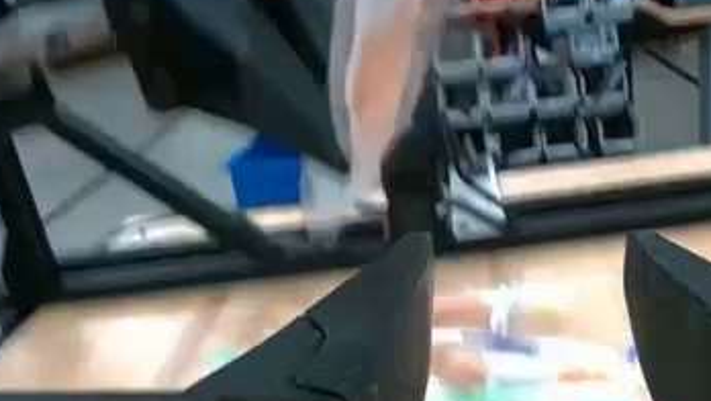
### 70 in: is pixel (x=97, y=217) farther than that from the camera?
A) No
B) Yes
B

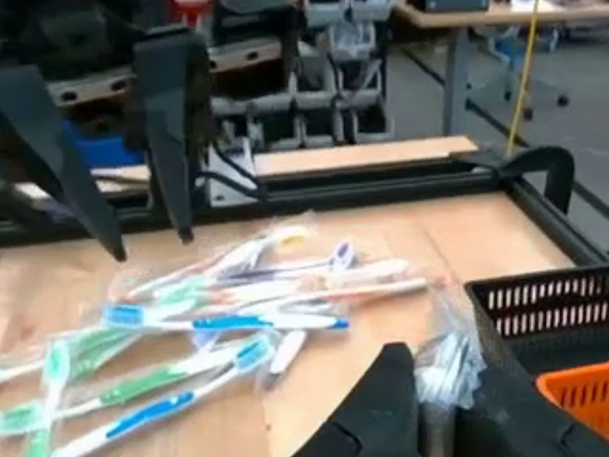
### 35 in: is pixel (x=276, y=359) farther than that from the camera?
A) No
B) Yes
A

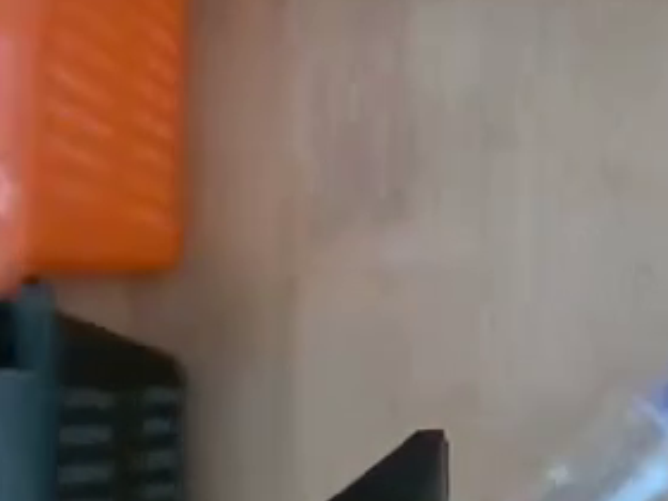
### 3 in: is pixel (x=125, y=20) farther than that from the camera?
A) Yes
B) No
A

